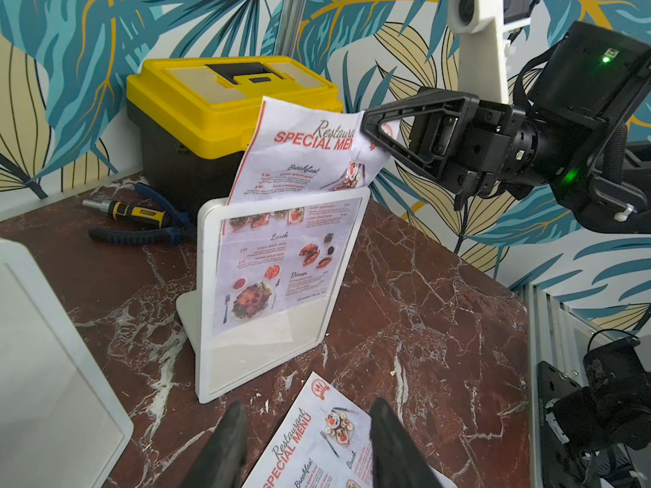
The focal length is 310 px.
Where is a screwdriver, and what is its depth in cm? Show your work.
Location: (115, 209)
Opposite edges: (82, 202), (163, 220)
Span in the image = √((163 - 82)² + (220 - 202)²) = 83 px
Physical span ≈ 11.3 cm
Distance = focal length · physical span / span in the image = 310 · 11.3 / 83 = 42.2 cm
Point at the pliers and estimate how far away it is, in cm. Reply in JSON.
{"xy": [180, 231], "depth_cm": 45.2}
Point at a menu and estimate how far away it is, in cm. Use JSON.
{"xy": [312, 471], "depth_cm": 31.8}
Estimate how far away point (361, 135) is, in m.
0.25
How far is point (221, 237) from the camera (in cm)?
23.4
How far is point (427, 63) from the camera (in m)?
0.61
